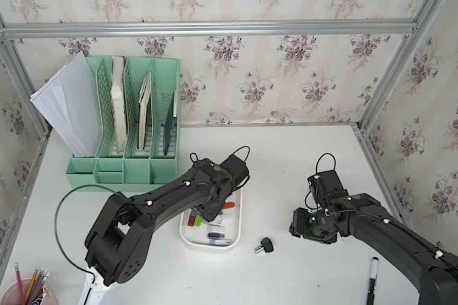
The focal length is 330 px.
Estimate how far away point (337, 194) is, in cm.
70.8
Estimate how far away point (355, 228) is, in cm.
60.6
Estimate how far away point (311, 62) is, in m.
1.093
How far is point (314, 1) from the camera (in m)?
0.945
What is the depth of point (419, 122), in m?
1.008
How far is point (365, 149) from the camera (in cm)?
119.6
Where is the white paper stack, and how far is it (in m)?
(69, 102), 0.965 m
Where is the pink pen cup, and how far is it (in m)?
(27, 304), 0.776 m
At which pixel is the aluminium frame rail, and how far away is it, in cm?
(333, 27), 98.0 cm
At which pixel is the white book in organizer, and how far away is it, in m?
(117, 92), 0.945 m
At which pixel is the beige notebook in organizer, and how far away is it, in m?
(147, 86), 1.041 m
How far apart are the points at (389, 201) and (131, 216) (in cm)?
87.5
